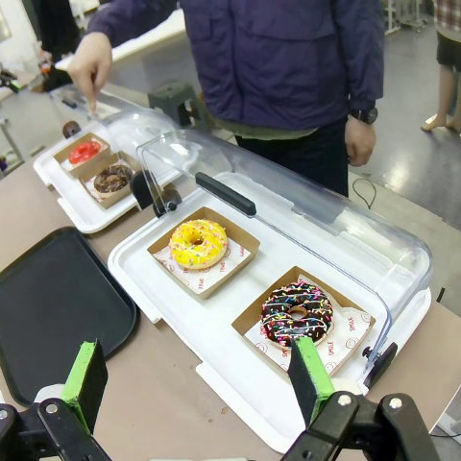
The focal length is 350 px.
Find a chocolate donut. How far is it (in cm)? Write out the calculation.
Position in the image: (303, 298)
Edges: (263, 324), (330, 305)
Span in pixels = √((330 − 263)² + (324 − 305)²) = 70 px
True span ≈ 9.0 cm
Distance = focal length × true span ÷ span in pixels = 350 × 9.0 ÷ 70 = 45.0 cm
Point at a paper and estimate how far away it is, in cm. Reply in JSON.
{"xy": [198, 280], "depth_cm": 53.1}
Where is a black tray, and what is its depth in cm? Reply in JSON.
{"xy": [56, 300], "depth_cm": 57.6}
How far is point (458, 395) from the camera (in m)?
0.980
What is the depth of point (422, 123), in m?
2.125
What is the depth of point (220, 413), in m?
0.398
